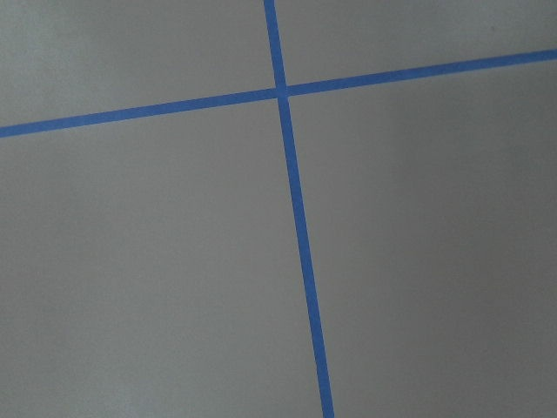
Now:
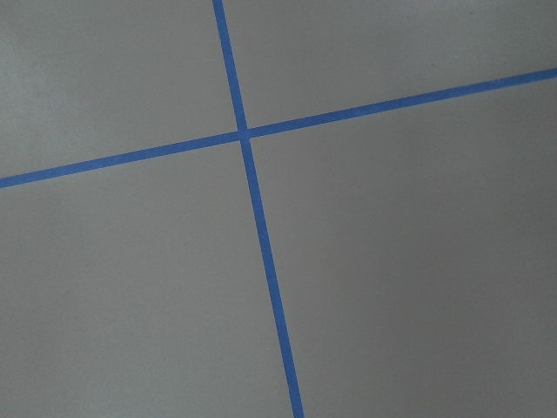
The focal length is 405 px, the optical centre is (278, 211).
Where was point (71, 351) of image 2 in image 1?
[83, 315]
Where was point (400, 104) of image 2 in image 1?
[455, 69]
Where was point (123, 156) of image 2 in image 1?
[148, 108]
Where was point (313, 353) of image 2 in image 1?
[344, 332]
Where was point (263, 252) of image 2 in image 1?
[296, 221]
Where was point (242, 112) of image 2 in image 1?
[281, 68]
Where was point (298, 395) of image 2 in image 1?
[326, 377]
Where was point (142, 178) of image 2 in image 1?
[168, 134]
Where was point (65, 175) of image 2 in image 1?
[85, 125]
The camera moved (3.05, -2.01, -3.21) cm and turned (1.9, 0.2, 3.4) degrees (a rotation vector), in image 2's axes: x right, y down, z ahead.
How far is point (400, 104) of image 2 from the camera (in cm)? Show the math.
In image 1: (455, 69)
Lens distortion: small
With the camera's turn undone = (455, 69) rotated by (-1.9, -0.2, -3.4) degrees = (443, 74)
Parallax in x = 443 - 400 = 43 px
Pixels from centre = 443 - 278 = 165 px
Depth = (focal length * move right - pixels from centre * move ahead) / parallax = (405 * 3.05 - 165 * (-3.21)) / 43 = (1235.25 - (-529.65)) / 43 = 1764.9 / 43 = 41.0 cm
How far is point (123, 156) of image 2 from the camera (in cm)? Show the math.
In image 1: (148, 108)
Lens distortion: small
With the camera's turn undone = (148, 108) rotated by (-1.9, -0.2, -3.4) degrees = (142, 130)
Parallax in y = 130 - 156 = -26 px
Pixels from centre = 130 - 211 = -81 px
Depth = (focal length * move down - pixels from centre * move ahead) / parallax = (405 * (-2.01) - (-81) * (-3.21)) / (-26) = (-814.05 - 260.01) / (-26) = -1074.06 / (-26) = 41.3 cm
